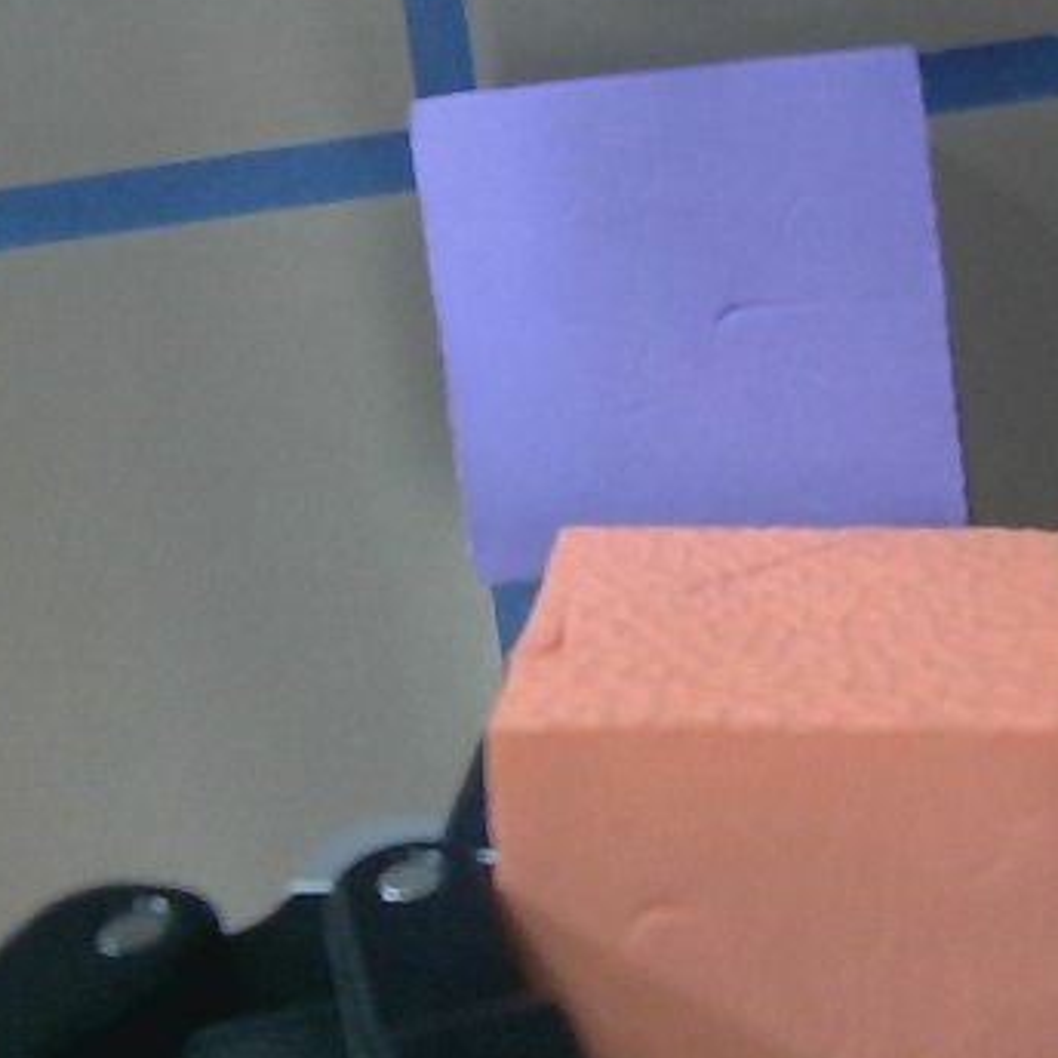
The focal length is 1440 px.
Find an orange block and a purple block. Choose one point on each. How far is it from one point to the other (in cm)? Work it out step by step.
Orange block: pixel (868, 856), depth ≈ 10.9 cm
Purple block: pixel (690, 306), depth ≈ 16.9 cm
Offset across the image ≈ 4.7 cm
Depth offset = 16.9 - 10.9 = 6.0 cm
Straight-line distance = √(offset across the image² + depth offset²) = √(4.7² + 6.0²) = 7.6 cm
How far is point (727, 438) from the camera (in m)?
0.170
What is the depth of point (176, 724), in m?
0.244
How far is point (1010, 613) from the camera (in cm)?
13.1
